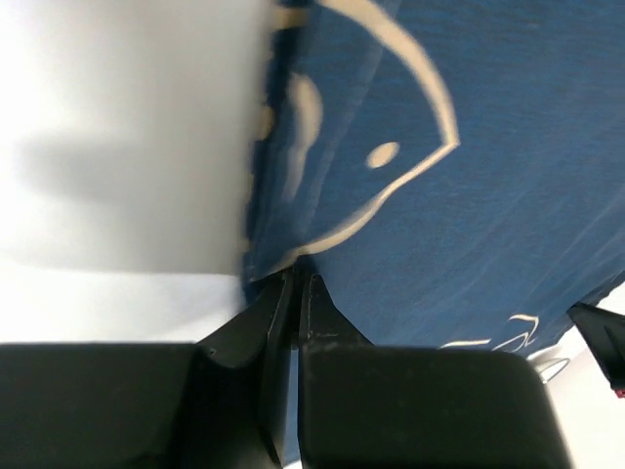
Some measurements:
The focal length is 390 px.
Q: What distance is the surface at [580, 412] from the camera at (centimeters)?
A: around 75.3 cm
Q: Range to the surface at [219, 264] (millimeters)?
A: around 126 mm
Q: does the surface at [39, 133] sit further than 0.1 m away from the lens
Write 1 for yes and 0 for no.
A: 0
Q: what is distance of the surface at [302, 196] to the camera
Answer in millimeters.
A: around 123 mm
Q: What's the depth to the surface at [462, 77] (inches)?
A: around 4.6 in
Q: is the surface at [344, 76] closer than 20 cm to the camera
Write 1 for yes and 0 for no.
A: 1
